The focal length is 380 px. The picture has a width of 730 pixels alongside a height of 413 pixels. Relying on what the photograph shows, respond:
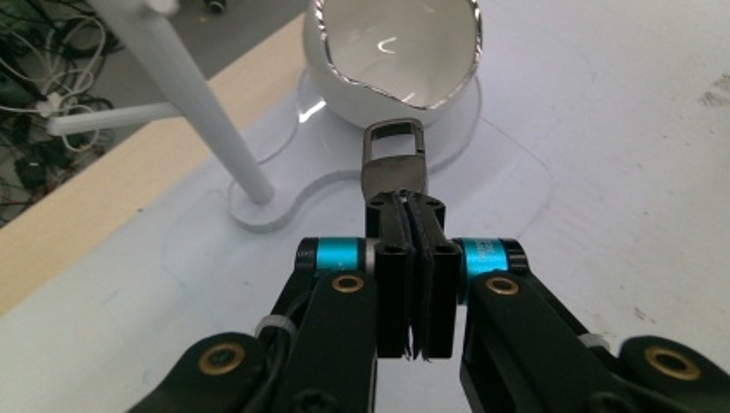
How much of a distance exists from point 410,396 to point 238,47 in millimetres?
1282

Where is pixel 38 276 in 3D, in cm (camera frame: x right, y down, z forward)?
(-27.6, 5.9, 31.3)

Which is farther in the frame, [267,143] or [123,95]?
[123,95]

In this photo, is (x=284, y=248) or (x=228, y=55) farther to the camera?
(x=228, y=55)

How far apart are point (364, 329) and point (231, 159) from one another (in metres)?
0.208

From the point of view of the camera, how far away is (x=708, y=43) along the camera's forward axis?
1.224 feet

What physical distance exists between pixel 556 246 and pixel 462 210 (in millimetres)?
79

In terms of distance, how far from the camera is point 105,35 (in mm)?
1258

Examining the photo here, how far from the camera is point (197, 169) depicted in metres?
0.330

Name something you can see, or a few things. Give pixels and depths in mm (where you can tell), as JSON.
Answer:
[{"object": "post", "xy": [193, 110], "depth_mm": 192}, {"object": "bowl", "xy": [396, 52], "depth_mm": 333}, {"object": "grey metal clasp", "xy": [396, 159]}]

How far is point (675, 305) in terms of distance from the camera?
0.278 meters

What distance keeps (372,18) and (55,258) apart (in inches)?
13.40

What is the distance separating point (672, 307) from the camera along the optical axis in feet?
0.912

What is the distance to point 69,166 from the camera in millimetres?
1050

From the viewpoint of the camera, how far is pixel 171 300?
28.7cm

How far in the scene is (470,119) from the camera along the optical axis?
1.079 ft

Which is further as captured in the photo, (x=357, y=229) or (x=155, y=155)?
(x=155, y=155)

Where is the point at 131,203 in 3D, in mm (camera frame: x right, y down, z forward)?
(-212, -3, 337)
